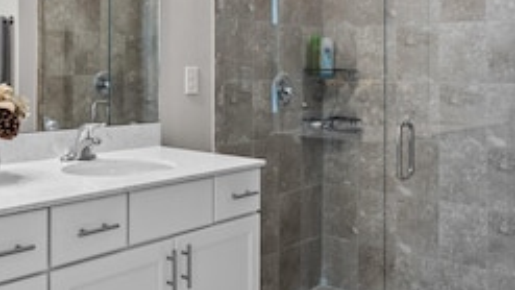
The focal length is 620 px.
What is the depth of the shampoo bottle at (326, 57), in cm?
318.0
